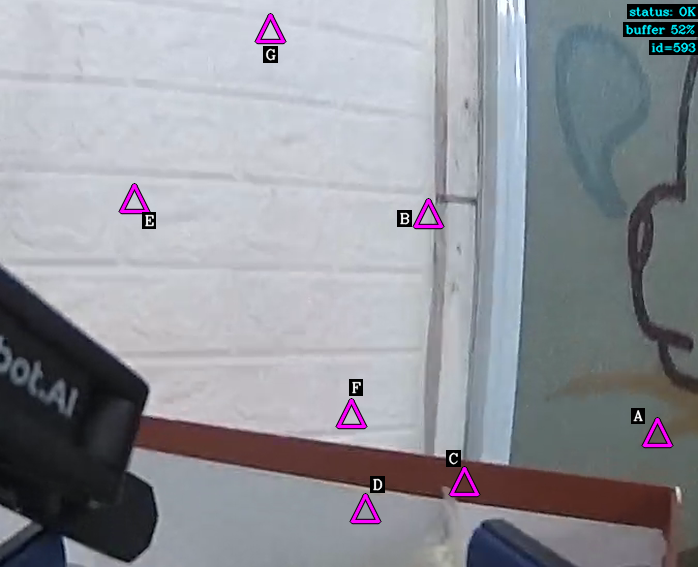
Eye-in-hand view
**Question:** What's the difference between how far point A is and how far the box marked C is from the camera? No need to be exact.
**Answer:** 0.58 m

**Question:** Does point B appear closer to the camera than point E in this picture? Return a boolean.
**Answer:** false

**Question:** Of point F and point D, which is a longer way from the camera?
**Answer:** point F

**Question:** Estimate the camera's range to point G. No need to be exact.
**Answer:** 0.64 m

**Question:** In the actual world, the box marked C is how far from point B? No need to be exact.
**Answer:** 0.46 m

